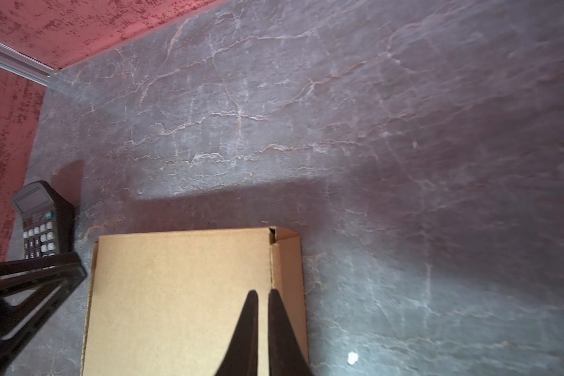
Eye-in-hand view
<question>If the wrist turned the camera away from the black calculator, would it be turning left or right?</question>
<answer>Right</answer>
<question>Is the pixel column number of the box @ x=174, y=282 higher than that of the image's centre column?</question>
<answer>No</answer>
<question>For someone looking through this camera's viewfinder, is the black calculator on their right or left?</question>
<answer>Left</answer>
